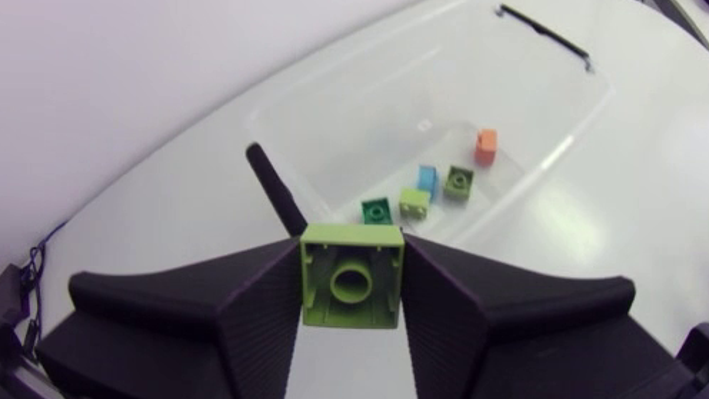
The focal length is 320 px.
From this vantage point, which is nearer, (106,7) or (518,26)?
(518,26)

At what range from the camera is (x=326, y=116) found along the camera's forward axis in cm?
29.3

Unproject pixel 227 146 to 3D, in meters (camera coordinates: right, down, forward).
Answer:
(-0.200, -0.080, 0.480)

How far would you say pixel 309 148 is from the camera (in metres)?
0.308

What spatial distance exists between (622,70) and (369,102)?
0.511m

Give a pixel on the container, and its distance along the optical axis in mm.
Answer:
[335, 85], 274 mm

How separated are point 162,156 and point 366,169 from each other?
1.246 feet

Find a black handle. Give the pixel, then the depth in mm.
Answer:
[546,32], 232 mm

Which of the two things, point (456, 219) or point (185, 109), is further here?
point (185, 109)

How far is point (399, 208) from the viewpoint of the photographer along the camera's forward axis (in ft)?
1.247

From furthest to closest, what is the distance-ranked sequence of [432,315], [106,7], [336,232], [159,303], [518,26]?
1. [106,7]
2. [518,26]
3. [336,232]
4. [432,315]
5. [159,303]

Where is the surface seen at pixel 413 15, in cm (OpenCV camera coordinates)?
(12.1, -36.3, 56.2)

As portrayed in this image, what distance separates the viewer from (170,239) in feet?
1.377

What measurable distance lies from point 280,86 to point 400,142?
267 millimetres

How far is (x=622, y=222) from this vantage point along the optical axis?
1.012ft

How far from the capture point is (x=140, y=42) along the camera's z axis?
1.193 ft

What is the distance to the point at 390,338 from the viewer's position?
0.316m

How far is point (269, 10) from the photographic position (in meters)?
0.452

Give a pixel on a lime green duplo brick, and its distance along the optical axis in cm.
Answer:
(353, 275), 11.8 cm

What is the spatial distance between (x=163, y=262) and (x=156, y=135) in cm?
24.3
